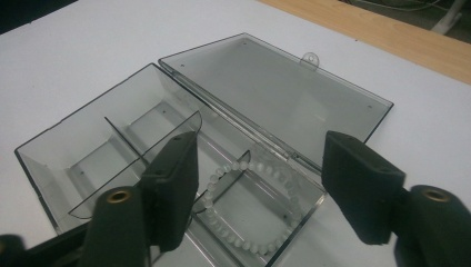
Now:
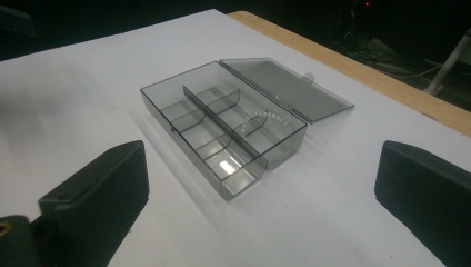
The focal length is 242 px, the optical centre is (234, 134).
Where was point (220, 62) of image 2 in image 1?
[159, 65]
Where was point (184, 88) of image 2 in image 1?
[108, 121]
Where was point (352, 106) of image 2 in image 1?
[391, 105]
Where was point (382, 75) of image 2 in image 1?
[420, 31]
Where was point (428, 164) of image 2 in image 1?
on the gripper
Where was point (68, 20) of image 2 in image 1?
out of view
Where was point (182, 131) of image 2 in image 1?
hidden
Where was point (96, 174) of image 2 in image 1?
on the gripper
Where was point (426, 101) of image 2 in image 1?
out of view
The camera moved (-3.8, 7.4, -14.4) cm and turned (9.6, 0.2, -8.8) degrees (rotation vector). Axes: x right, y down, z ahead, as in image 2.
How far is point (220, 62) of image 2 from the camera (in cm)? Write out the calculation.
In image 1: (159, 65)
Lens distortion: small
Without the rotation = (159, 65) rotated by (-9.6, -0.2, 8.8) degrees = (169, 97)
Shift in x = 169 - 220 = -51 px
Pixels from centre = 169 - 234 = -65 px
Depth = (focal length · move right - pixels from centre · move ahead) / shift = (242 · (-3.8) - (-65) · (-14.4)) / (-51) = (-919.6 - 936) / (-51) = -1855.6 / (-51) = 36.4 cm
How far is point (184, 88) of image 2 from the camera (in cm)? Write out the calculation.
In image 1: (108, 121)
Lens distortion: small
Without the rotation = (108, 121) rotated by (-9.6, -0.2, 8.8) degrees = (107, 142)
Shift in x = 107 - 184 = -77 px
Pixels from centre = 107 - 234 = -127 px
Depth = (focal length · move right - pixels from centre · move ahead) / shift = (242 · (-3.8) - (-127) · (-14.4)) / (-77) = (-919.6 - 1828.8) / (-77) = -2748.4 / (-77) = 35.7 cm
